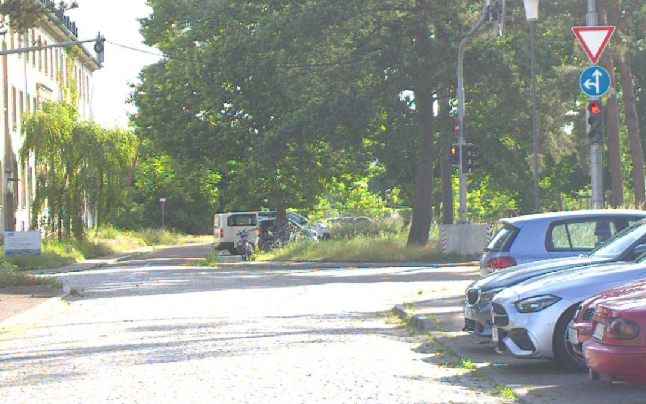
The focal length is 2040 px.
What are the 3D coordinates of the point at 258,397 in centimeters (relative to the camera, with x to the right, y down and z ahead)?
(-53, 160, 1682)

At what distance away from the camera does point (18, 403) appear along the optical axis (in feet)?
54.8

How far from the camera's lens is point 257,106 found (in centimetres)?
7869

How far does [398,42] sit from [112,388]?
51.1m

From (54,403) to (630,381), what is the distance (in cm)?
480

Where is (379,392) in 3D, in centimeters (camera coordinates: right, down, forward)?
(48, 162, 1738)

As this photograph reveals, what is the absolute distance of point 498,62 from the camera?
64.0 metres

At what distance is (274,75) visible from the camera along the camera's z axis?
7941 centimetres

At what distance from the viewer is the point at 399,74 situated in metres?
67.7

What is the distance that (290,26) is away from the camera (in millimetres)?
79403

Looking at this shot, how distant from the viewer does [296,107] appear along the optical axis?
79.0m

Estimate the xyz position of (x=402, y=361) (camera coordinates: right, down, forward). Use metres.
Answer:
(0.83, 1.64, 21.17)

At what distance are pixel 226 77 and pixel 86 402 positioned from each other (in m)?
62.9

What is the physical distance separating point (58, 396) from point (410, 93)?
156 ft

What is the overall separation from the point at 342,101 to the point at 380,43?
226 cm

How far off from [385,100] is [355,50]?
4.13m

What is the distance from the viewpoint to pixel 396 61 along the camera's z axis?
65.8 m

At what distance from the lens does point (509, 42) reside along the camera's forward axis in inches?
2546
